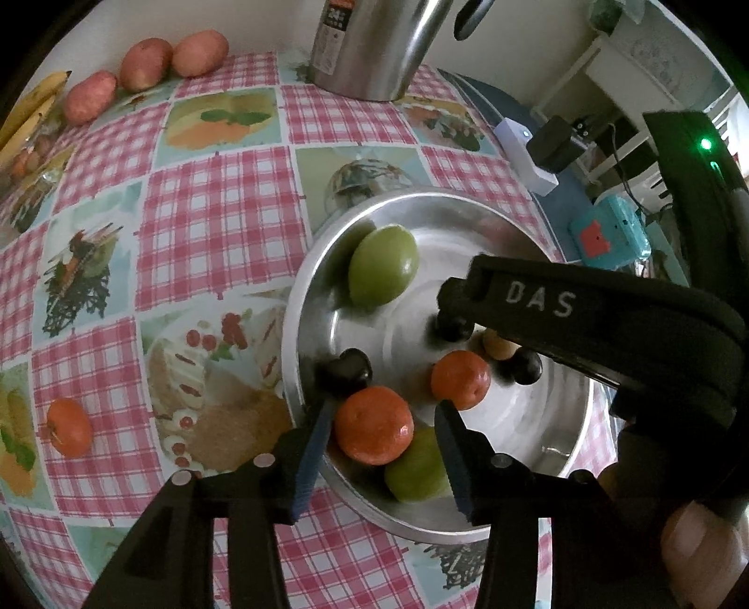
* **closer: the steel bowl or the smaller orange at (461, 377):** the smaller orange
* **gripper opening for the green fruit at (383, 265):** 4.2 centimeters
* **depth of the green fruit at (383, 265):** 15.6 centimeters
